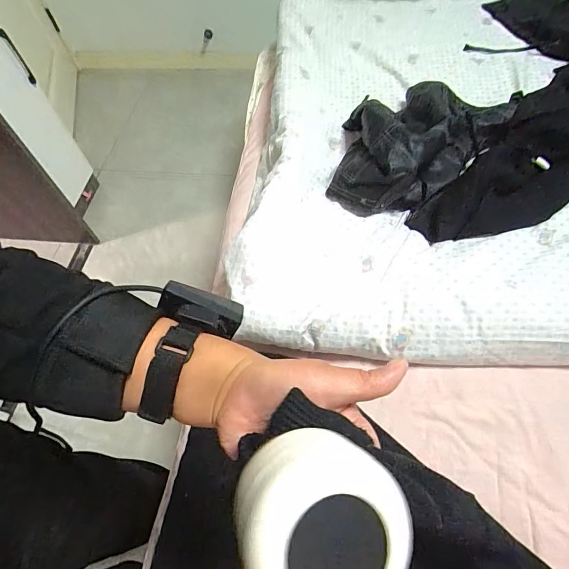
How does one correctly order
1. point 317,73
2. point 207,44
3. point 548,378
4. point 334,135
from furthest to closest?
point 207,44, point 317,73, point 334,135, point 548,378

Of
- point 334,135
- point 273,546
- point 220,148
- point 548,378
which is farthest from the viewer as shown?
point 220,148

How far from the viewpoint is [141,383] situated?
27.6cm

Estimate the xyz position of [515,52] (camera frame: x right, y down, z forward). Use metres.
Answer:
(0.555, -0.559, 0.926)

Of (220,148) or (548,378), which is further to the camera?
(220,148)

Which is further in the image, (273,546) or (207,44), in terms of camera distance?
(207,44)

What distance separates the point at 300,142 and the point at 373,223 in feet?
0.752

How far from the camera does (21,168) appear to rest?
1.064 meters

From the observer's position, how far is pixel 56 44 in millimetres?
1876

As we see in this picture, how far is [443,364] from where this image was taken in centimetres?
65.1

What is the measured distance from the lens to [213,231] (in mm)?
1400

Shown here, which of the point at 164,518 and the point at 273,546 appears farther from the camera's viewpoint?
the point at 164,518

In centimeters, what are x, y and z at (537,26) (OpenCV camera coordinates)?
(67.9, -69.2, 103.2)

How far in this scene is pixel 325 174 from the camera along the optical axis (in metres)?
0.750

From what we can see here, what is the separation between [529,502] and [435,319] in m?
0.290

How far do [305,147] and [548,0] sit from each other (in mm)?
852

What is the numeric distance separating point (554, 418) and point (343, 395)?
54.0 cm

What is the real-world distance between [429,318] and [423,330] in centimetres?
2.1

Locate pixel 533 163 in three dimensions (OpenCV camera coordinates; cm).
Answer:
(44.4, -21.7, 68.7)

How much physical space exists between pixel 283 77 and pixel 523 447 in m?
0.861

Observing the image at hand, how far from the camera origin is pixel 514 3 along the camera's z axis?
101.7 cm

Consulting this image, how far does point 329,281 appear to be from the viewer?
642 mm

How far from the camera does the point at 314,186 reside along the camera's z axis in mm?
745
